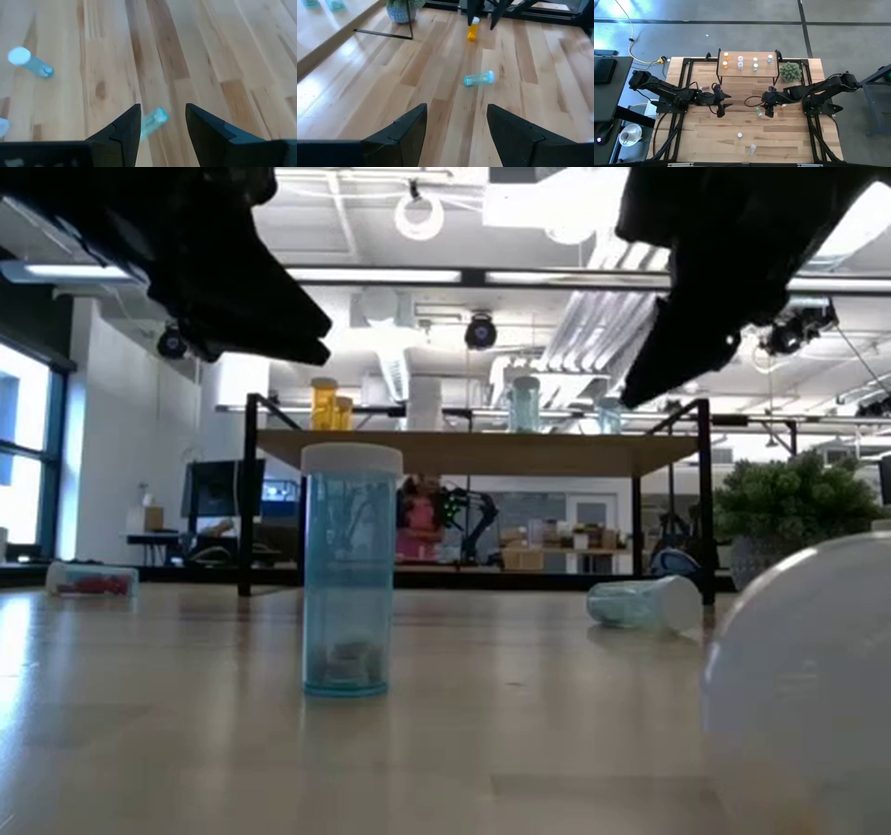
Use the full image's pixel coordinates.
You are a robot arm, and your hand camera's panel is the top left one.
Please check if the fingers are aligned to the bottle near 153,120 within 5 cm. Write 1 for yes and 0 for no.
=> 0
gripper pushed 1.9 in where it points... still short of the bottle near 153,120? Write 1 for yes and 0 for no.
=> 1
